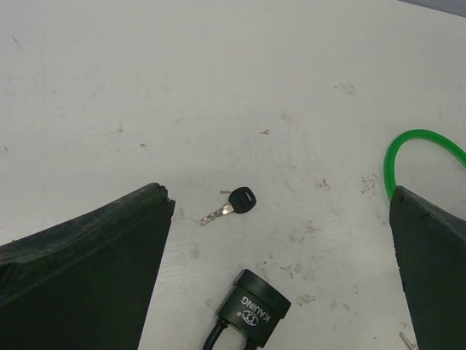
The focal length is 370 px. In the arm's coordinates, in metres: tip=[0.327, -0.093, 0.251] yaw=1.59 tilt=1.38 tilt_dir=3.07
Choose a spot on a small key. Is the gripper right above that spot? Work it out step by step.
Small key: pixel (242, 200)
Going straight down, the gripper lands at: (175, 274)
Gap right in the picture ~ 0.057 m
Gap up in the picture ~ 0.080 m
Picture right, in the arm's axes = (cos(yaw), sin(yaw)) = (cos(1.59), sin(1.59)) = (-0.019, 1.000)
Picture up, in the arm's axes = (-sin(yaw), cos(yaw)) = (-1.000, -0.019)
Move = gap right * picture right + gap up * picture up = 0.057 * (-0.019, 1.000) + 0.080 * (-1.000, -0.019) = (-0.081, 0.055) m
Goal = tip + move = (0.327, -0.093) + (-0.081, 0.055) = (0.246, -0.038) m
Distance to move = sqrt((-0.081)**2 + 0.055**2) = 0.098 m
Lined up (within 0.02 m)? 0.098 >= 0.02, so no
